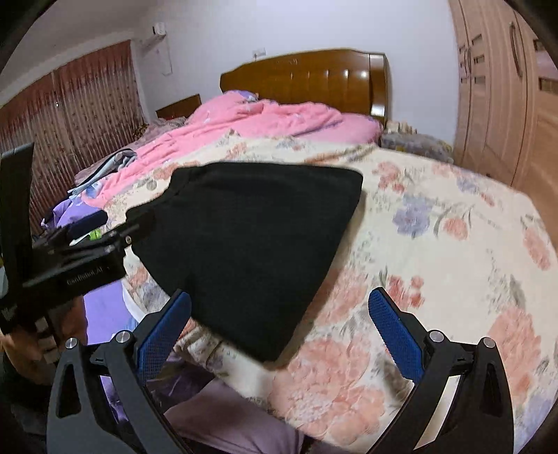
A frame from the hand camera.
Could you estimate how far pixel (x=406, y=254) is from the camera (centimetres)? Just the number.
23.2
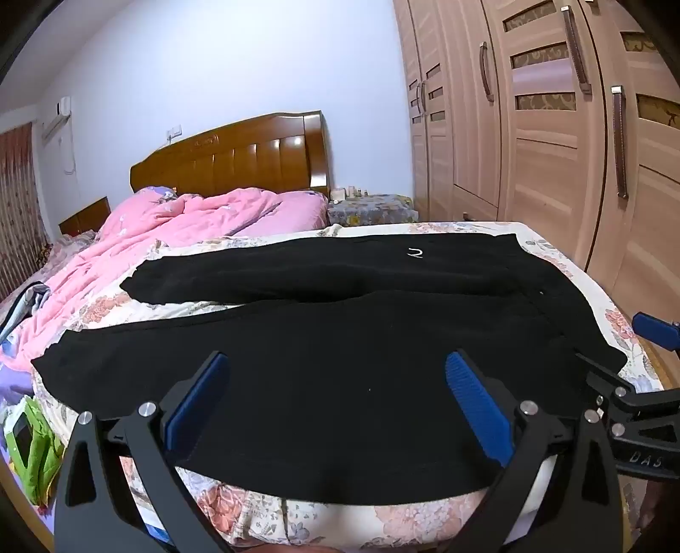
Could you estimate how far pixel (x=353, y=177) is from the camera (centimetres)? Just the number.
184.4
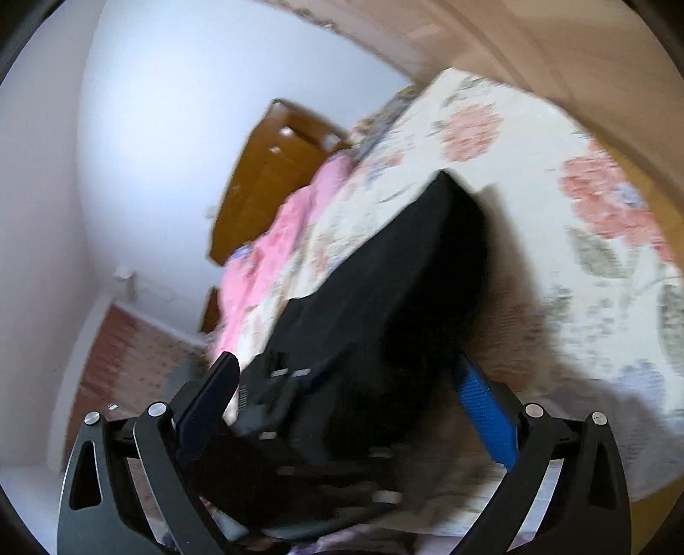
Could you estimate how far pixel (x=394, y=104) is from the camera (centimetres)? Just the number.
135.2
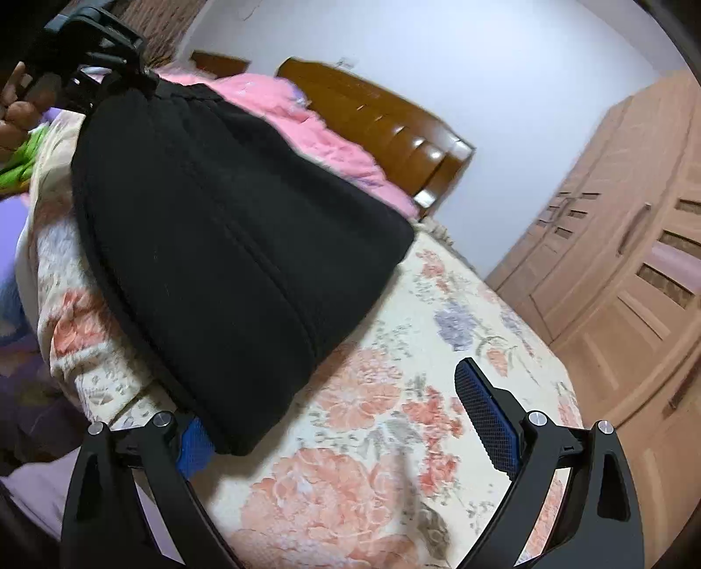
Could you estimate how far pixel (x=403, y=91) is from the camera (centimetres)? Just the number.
157.6
